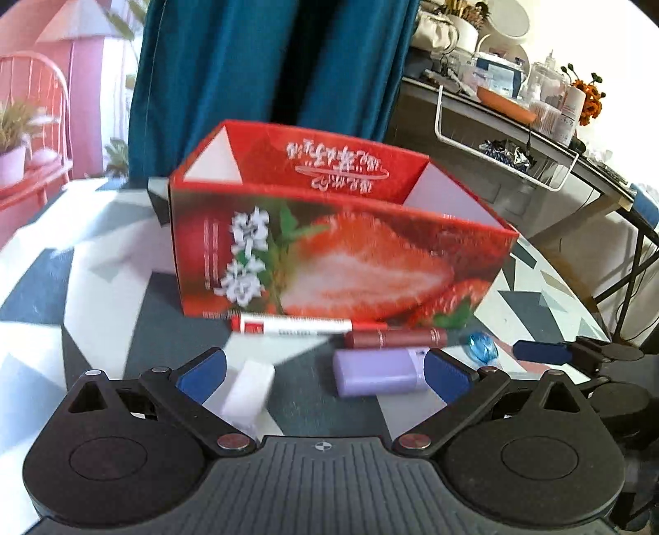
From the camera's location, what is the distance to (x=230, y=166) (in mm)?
355

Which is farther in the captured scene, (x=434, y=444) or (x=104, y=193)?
(x=104, y=193)

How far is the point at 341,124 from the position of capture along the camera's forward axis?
488 mm

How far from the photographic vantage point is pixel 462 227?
0.23m

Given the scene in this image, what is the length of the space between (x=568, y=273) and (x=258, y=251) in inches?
51.37

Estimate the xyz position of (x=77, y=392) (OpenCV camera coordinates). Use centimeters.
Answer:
(-7.4, 3.4, 6.5)

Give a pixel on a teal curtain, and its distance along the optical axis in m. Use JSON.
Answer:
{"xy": [267, 62], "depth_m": 0.375}

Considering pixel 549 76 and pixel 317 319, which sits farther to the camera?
pixel 549 76

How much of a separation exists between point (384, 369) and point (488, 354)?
0.427 feet

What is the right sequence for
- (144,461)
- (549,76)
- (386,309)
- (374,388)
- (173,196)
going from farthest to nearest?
(549,76) → (386,309) → (374,388) → (173,196) → (144,461)

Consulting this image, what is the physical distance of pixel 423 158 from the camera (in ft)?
1.35

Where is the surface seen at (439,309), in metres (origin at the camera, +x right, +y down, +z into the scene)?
(0.116, 0.031, 0.292)

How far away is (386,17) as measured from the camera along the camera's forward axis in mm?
368

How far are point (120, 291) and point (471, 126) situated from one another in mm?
782

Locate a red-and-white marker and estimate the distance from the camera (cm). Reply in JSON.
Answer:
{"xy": [288, 325], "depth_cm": 26.0}

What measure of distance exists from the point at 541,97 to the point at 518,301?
0.85 m

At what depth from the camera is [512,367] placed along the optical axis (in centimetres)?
28.5

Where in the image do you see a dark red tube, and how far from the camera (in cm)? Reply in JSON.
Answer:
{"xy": [395, 338], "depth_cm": 26.1}

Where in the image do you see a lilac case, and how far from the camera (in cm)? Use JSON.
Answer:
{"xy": [377, 373], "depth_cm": 22.8}

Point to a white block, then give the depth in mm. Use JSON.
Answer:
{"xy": [246, 397], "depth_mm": 176}

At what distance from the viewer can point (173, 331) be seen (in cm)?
24.1

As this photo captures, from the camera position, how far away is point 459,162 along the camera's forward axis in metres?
1.04

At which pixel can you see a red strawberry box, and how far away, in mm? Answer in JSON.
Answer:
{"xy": [342, 255], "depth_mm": 236}
